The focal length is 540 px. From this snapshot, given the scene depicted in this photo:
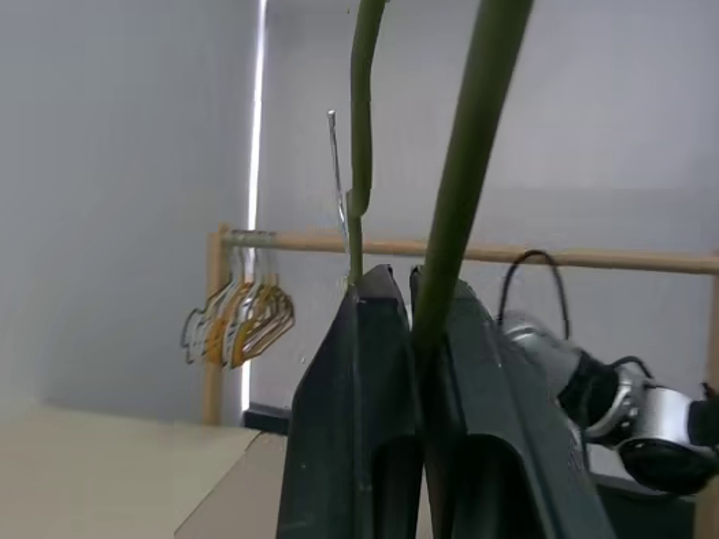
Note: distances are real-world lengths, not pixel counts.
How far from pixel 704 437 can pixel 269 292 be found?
605mm

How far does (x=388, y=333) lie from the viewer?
71 mm

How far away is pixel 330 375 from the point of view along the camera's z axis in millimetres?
68

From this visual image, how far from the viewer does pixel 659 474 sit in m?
0.440

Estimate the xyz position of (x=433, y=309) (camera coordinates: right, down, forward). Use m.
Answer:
(0.009, 0.005, 0.069)

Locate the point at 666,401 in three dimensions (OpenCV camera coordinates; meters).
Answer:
(0.254, 0.110, 0.449)

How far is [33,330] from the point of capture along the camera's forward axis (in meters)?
0.799

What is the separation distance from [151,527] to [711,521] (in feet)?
2.288

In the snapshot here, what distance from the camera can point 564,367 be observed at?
454mm

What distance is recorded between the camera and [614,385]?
1.494ft

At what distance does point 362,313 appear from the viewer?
0.241 feet

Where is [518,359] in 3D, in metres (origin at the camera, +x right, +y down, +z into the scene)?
(0.020, 0.011, 0.069)

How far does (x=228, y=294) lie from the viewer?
82.4cm

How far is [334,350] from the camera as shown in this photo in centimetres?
7.1
